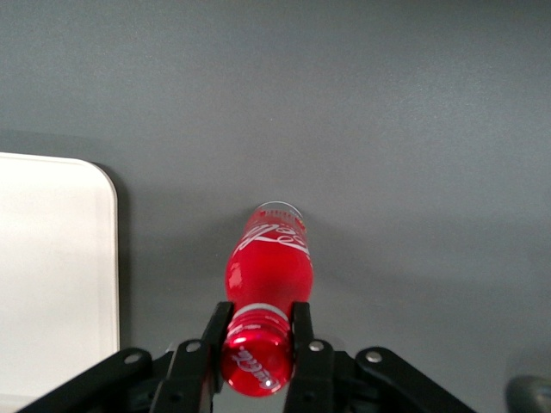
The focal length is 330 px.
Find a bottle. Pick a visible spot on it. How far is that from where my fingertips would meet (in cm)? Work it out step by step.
Where the fingertips would meet: pixel (258, 320), depth: about 15.5 cm
Bottle: pixel (269, 270), depth: about 16.7 cm
Forward = object depth - fingertip depth = 16.7 - 15.5 = 1.2 cm
Right of the fingertips: about 0.4 cm
Down from the fingertips: about -2.1 cm
Straight-line distance = sqrt(forward^2 + right^2 + down^2) = sqrt(1.2^2 + 0.4^2 + (-2.1)^2) = 2.5 cm
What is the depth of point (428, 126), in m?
0.279
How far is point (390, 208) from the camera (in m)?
0.293
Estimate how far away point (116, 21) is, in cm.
26.7
